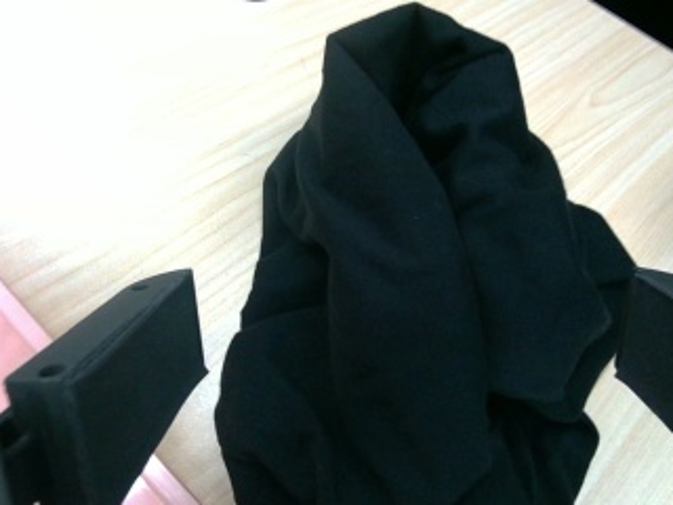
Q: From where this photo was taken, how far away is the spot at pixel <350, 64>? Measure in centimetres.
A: 17.8 cm from the camera.
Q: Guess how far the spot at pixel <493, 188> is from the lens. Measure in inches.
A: About 6.4 in.
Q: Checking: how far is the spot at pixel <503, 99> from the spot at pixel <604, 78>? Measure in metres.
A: Estimated: 0.245 m.
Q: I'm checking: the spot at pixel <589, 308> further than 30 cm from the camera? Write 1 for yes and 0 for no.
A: 0
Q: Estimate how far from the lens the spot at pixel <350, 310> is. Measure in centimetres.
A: That's 15.2 cm.
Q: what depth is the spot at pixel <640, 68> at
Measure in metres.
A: About 0.368 m.
